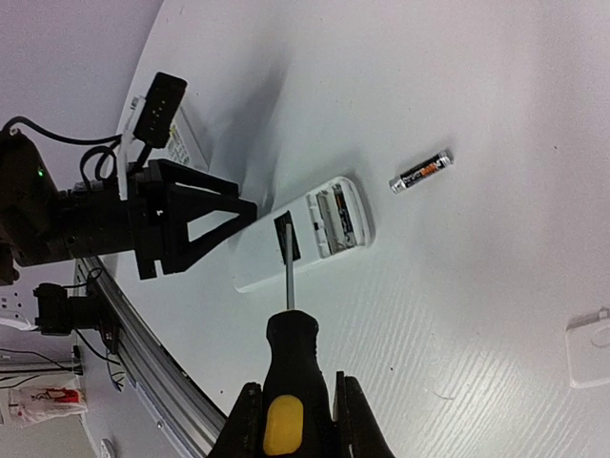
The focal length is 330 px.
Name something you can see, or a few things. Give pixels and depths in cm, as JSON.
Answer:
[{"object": "remote", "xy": [305, 229], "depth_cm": 23.2}]

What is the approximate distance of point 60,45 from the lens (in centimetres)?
47.3

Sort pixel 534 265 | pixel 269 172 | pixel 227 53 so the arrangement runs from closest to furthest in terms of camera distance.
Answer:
pixel 534 265, pixel 269 172, pixel 227 53

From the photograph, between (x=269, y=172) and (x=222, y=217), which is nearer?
(x=269, y=172)

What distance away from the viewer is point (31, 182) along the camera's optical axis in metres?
0.15

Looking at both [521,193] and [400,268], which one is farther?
[400,268]

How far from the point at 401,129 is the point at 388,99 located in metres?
0.03

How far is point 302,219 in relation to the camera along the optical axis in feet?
0.77

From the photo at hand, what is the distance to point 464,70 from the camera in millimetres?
179

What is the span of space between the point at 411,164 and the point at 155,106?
177 millimetres

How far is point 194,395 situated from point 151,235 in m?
0.23

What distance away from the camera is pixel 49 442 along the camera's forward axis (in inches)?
23.98

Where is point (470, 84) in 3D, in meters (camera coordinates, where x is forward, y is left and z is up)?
(0.177, -0.111, 0.093)

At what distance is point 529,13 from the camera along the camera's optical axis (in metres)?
0.15

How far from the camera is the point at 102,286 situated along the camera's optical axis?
0.55 metres

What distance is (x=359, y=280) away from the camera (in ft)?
0.72

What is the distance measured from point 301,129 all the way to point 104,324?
19.23 inches

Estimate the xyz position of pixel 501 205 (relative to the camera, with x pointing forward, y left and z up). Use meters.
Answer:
(0.163, -0.116, 0.014)
